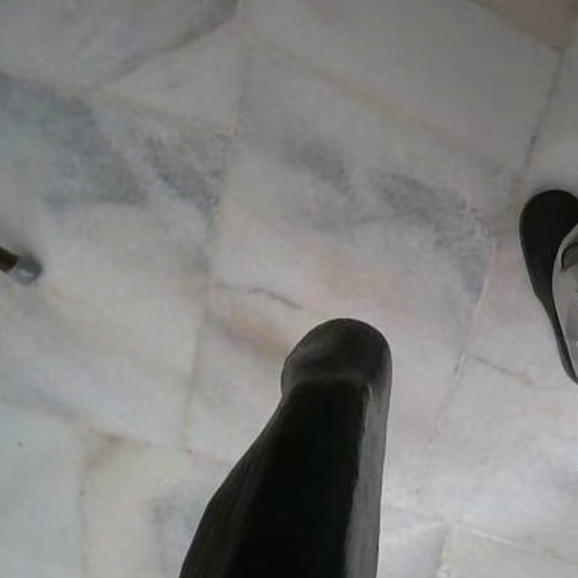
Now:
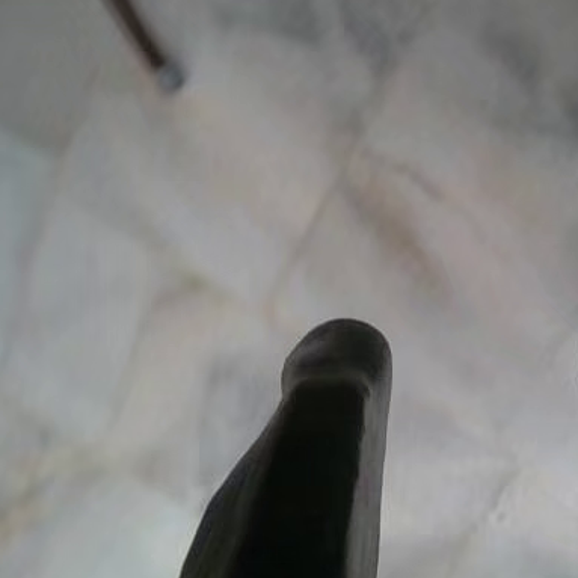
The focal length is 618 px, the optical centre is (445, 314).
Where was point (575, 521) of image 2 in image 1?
[517, 558]
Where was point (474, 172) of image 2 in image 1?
[320, 276]
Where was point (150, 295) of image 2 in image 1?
[78, 460]
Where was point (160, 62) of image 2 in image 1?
[12, 260]
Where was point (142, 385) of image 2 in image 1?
[100, 540]
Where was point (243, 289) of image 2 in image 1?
[156, 433]
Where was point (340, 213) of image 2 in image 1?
[216, 344]
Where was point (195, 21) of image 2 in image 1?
[32, 212]
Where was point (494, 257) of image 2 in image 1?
hidden
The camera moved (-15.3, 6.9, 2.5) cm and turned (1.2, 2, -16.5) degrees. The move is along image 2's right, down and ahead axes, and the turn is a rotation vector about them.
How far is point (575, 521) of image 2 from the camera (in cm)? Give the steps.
In image 1: (517, 558)
Lens distortion: small
Without the rotation = (517, 558) rotated by (-1.2, -2, 16.5) degrees = (422, 580)
Parallax in x = 422 - 575 = -153 px
Pixels from centre = 422 - 445 = -23 px
Depth = (focal length × move right - pixels from centre × move ahead) / parallax = (618 × (-15.3) - (-23) × 2.5) / (-153) = (-9455.4 - (-57.5)) / (-153) = -9397.9 / (-153) = 61.4 cm
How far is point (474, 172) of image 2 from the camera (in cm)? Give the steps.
In image 1: (320, 276)
Lens distortion: small
Without the rotation = (320, 276) rotated by (-1.2, -2, 16.5) degrees = (312, 251)
Parallax in x = 312 - 474 = -162 px
Pixels from centre = 312 - 445 = -133 px
Depth = (focal length × move right - pixels from centre × move ahead) / parallax = (618 × (-15.3) - (-133) × 2.5) / (-162) = (-9455.4 - (-332.5)) / (-162) = -9122.9 / (-162) = 56.3 cm
